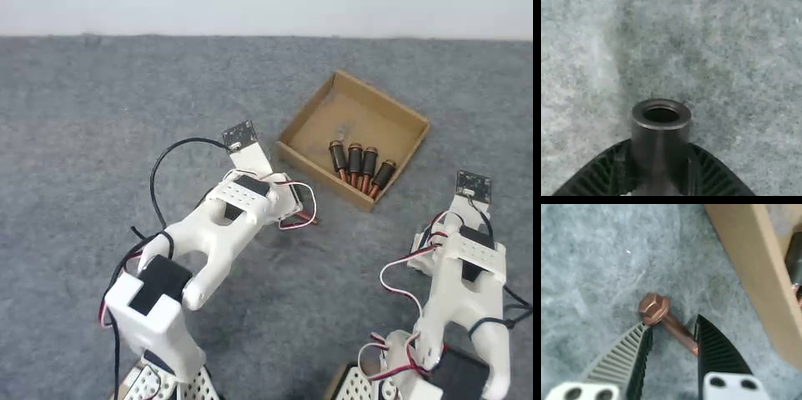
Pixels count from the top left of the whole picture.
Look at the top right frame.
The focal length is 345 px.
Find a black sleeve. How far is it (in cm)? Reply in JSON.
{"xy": [658, 143], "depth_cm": 10.6}
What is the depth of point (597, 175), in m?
0.107
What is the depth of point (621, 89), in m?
0.126
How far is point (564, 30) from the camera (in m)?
0.121
